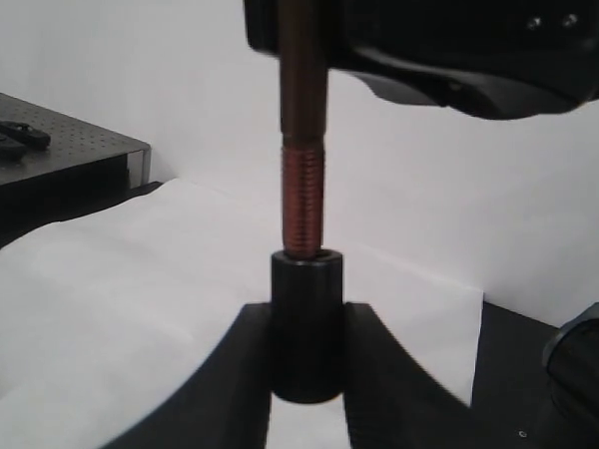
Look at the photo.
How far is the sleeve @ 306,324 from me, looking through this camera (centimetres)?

10.9

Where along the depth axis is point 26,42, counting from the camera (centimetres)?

96.8

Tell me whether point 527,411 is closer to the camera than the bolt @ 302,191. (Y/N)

N

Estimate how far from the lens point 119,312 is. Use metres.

0.568

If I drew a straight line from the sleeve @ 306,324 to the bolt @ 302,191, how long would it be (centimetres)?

2.9

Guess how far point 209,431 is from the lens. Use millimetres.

68

